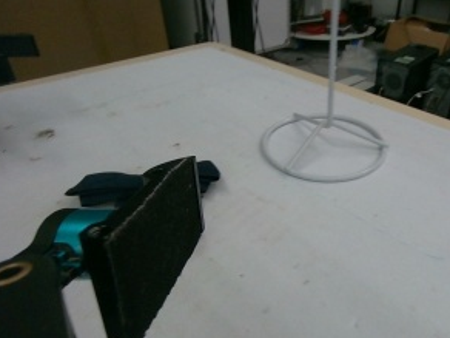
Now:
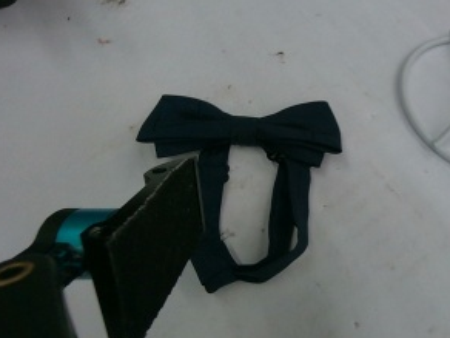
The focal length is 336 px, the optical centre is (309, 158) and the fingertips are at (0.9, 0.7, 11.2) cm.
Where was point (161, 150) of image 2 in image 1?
[85, 201]
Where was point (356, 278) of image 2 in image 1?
[239, 250]
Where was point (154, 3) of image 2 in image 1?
[78, 133]
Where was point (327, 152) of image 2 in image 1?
[211, 181]
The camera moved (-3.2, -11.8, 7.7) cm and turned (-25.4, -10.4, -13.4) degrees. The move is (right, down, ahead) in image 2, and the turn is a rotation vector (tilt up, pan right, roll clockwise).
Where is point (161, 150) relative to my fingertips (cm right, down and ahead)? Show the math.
In image 1: (85, 201)
Lens distortion: small
Without the rotation = (85, 201) rotated by (25.4, 10.4, 13.4) degrees = (166, 6)
Disparity in y = 6 - 150 = -144 px
Pixels from centre = 6 - 158 = -152 px
Depth = (focal length * move down - pixels from centre * move ahead) / disparity = (336 * (-11.8) - (-152) * 7.7) / (-144) = (-3964.8 - (-1170.4)) / (-144) = -2794.4 / (-144) = 19.4 cm
Right of the camera = (x - centre x) * depth / focal length = (161 - 309) * 19.4 / 336 = -8.5 cm
Down from the camera = (y - centre y) * depth / focal length = (150 - 158) * 19.4 / 336 = -0.5 cm
From the fingertips = (right, down, depth) - fingertips = (-8.5, -0.5, 19.4) - (0.9, 0.7, 11.2) = (-9.4, -1.2, 8.2) cm
Is that point where the fingertips would close? no
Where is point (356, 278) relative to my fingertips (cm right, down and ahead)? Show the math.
In image 1: (239, 250)
Lens distortion: small
Without the rotation = (239, 250) rotated by (25.4, 10.4, 13.4) degrees = (301, 88)
Disparity in y = 88 - 278 = -190 px
Pixels from centre = 88 - 158 = -70 px
Depth = (focal length * move down - pixels from centre * move ahead) / disparity = (336 * (-11.8) - (-70) * 7.7) / (-190) = (-3964.8 - (-539)) / (-190) = -3425.8 / (-190) = 18.0 cm
Right of the camera = (x - centre x) * depth / focal length = (356 - 309) * 18.0 / 336 = 2.5 cm
Down from the camera = (y - centre y) * depth / focal length = (278 - 158) * 18.0 / 336 = 6.4 cm
From the fingertips = (right, down, depth) - fingertips = (2.5, 6.4, 18.0) - (0.9, 0.7, 11.2) = (1.6, 5.7, 6.8) cm
Is that point where the fingertips would close? no
